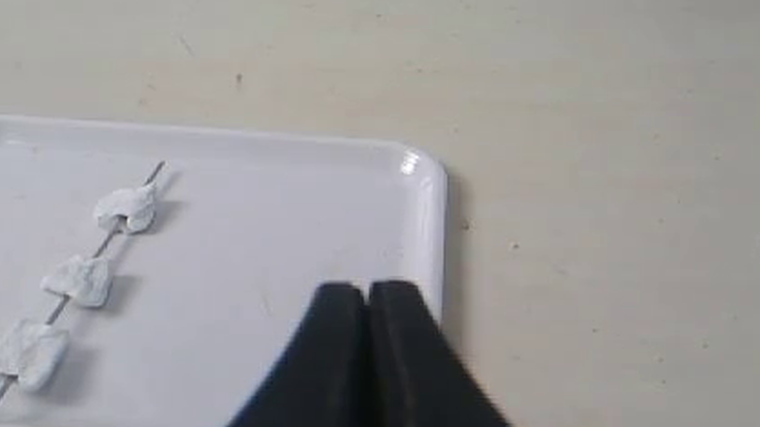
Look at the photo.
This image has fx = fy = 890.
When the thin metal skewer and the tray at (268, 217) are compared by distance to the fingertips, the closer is the thin metal skewer.
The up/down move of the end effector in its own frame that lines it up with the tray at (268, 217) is 12.5 cm down.
